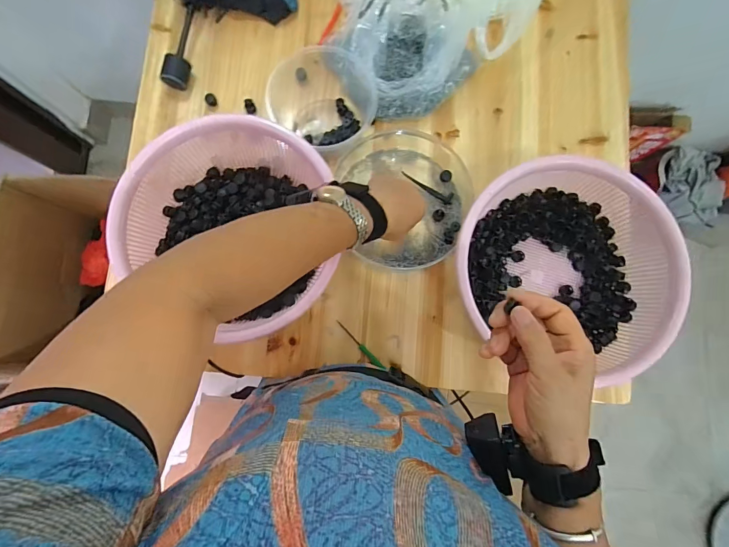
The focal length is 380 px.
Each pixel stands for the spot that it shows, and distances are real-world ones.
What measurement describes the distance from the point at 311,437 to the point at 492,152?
0.523 meters

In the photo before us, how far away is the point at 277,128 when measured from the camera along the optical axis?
18.58 inches

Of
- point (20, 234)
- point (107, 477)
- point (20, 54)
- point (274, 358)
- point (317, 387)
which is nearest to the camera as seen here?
point (107, 477)

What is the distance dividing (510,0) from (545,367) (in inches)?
22.71

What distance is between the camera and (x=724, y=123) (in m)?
1.239

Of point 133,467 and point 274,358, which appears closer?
point 133,467

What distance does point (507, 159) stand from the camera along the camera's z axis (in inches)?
22.90

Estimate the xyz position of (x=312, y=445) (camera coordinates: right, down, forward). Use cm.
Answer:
(-2.7, 9.1, 19.9)

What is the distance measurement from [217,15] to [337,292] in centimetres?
48.9

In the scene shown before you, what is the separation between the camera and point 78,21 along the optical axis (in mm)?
1247

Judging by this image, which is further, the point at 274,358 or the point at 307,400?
the point at 274,358

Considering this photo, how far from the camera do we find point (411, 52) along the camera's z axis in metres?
0.603

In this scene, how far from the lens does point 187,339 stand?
229 mm

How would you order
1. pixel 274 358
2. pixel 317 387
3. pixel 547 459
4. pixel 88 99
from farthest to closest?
1. pixel 88 99
2. pixel 274 358
3. pixel 317 387
4. pixel 547 459

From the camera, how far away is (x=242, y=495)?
0.166 meters

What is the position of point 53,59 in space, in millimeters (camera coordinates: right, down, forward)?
(-1024, -703, 1244)

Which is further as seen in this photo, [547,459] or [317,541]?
[547,459]

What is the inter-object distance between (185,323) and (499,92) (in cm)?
58.6

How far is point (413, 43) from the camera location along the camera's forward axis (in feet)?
1.954

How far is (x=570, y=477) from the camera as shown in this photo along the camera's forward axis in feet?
0.970

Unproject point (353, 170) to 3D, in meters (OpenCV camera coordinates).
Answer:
(-0.017, -0.157, 0.577)

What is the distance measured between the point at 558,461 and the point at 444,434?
8.6 cm

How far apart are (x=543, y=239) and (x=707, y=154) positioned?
1.245 m
